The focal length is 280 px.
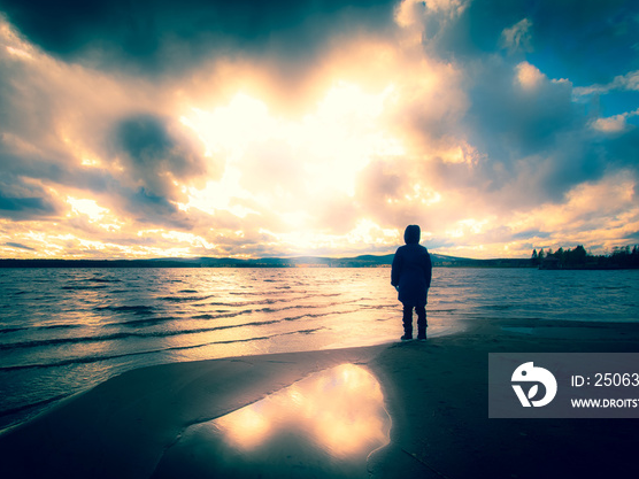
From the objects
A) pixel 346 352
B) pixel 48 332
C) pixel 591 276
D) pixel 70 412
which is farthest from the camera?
pixel 591 276

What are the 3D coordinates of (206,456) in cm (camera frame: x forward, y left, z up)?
(287, 120, -230)

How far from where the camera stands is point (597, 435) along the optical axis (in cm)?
316

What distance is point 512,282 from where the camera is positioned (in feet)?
159

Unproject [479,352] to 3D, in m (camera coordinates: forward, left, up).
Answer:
(6.71, -3.69, -2.67)

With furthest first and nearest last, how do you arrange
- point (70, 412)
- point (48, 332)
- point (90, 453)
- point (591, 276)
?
point (591, 276) > point (48, 332) > point (70, 412) > point (90, 453)

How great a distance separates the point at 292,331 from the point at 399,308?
881 cm

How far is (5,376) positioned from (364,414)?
7.41 m

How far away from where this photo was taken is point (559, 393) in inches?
172

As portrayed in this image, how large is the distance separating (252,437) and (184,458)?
765 millimetres

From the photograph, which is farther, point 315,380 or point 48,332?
point 48,332

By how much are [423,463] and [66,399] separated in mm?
5619

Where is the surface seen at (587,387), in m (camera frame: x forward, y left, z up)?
(4.58, -4.16, -2.34)

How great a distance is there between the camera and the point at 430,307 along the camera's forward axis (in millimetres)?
17344

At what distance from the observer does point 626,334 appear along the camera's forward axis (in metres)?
8.58

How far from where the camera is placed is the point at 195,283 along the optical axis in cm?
4143

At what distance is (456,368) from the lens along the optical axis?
556 cm

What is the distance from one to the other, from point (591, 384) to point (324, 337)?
20.7ft

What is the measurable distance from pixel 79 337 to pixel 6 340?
6.33ft

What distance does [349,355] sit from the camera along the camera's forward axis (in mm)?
6744

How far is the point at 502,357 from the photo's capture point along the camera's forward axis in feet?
20.5

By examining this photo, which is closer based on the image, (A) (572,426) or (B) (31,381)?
(A) (572,426)

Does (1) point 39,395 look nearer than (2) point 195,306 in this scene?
Yes
